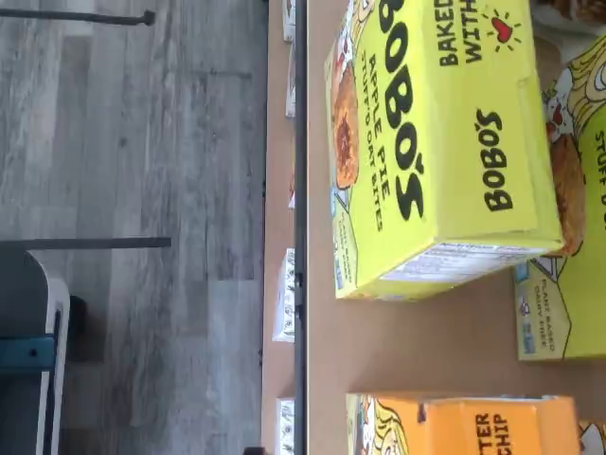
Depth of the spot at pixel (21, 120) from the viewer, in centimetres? Approx. 109.9 cm
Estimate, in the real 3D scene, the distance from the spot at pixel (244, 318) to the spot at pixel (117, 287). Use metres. Approx. 0.238 m
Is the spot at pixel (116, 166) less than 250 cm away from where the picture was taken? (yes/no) Yes
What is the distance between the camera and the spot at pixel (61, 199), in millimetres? Approx. 1072 mm
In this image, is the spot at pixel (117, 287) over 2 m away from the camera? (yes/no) No
